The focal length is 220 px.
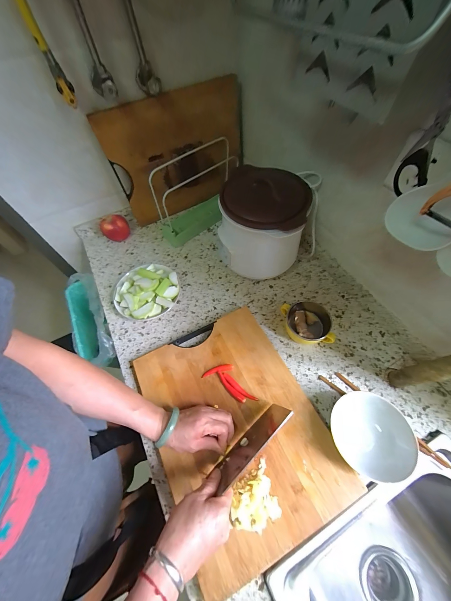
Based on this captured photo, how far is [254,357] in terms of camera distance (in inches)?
19.12

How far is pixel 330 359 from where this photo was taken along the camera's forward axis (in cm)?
50.0

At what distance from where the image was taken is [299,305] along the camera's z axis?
0.55 metres

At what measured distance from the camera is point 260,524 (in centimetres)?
34.5

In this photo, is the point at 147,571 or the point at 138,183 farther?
the point at 138,183

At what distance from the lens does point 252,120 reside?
62.3 centimetres

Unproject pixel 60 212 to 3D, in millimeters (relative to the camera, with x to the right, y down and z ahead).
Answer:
(-491, -260, 663)

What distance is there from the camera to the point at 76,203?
670mm

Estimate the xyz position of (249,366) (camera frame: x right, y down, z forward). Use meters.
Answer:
(0.051, 0.141, 0.477)

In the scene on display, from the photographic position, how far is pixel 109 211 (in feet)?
2.35

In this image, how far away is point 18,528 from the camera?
0.599 feet

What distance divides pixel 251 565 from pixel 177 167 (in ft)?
2.86

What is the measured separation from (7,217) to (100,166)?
0.28 m

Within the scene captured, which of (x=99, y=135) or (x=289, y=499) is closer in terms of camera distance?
(x=289, y=499)

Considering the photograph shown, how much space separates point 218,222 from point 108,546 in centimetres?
74.6

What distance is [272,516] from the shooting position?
0.35 metres

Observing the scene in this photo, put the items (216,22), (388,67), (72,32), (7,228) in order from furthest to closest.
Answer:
1. (7,228)
2. (216,22)
3. (72,32)
4. (388,67)

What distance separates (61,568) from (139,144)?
30.33 inches

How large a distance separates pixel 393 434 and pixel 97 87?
34.55 inches

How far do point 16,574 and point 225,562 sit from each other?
286 millimetres

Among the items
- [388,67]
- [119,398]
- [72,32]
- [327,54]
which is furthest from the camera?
[72,32]

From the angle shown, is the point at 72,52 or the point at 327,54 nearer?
the point at 327,54

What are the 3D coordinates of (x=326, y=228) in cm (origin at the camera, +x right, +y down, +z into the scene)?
(26.0, -18.7, 57.7)
